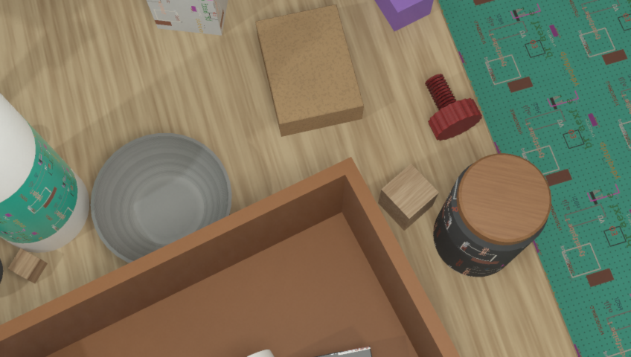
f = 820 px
Input: Depth reading at the surface at [310, 71]? No need to be exact. Say it as you would aloud.
Output: Seven hundred eighty-four millimetres
Input: Hey, which is nearer the camera, the surface at [506, 142] or the bowl seen at [158, 193]?
Output: The bowl seen at [158, 193]
Input: i need the depth for the block seen at [407, 197]
No need to be exact. Say it as you would aloud.
Output: Seven hundred thirty-six millimetres
Input: Less than 340 millimetres from the camera: is that where the box seen at [309, 70] is? Write 1 for yes and 0 for no.
Output: 0
